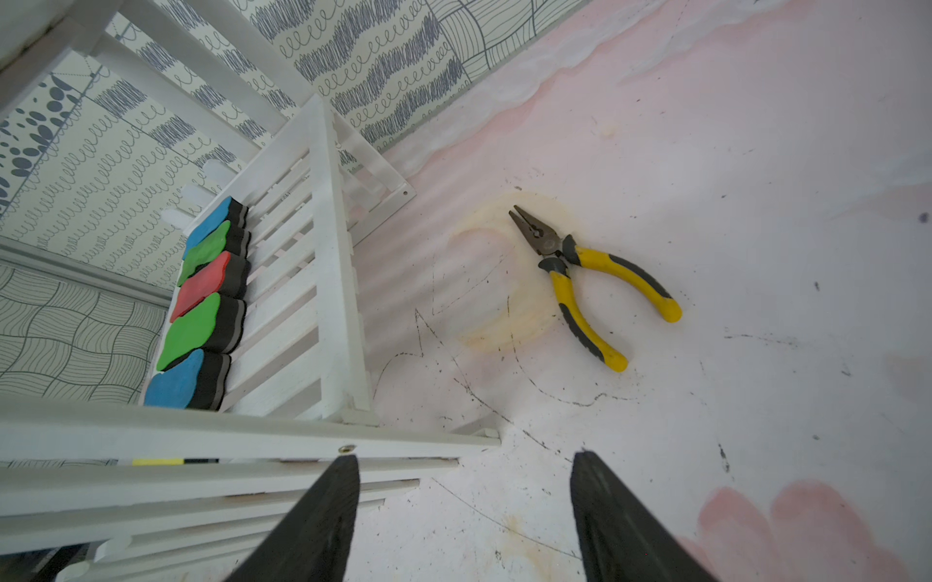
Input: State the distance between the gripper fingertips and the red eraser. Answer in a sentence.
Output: The gap is 24.0 centimeters.
